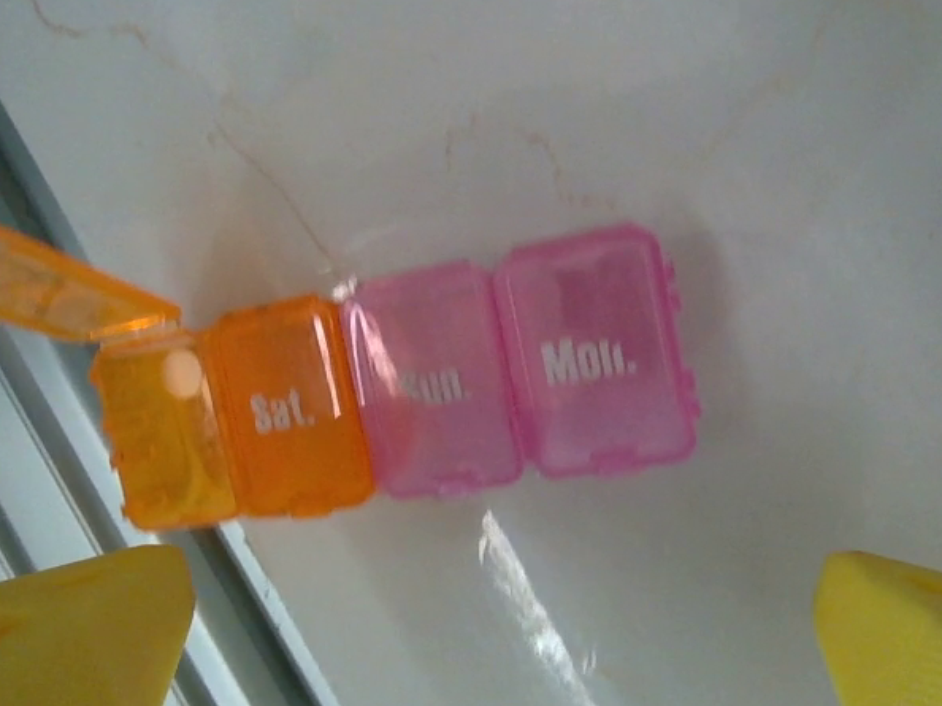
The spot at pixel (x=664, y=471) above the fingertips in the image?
yes
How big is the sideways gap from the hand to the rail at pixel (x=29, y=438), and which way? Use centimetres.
left by 12.0
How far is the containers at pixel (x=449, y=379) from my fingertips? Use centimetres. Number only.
3.4
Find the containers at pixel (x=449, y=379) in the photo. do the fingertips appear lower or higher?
lower
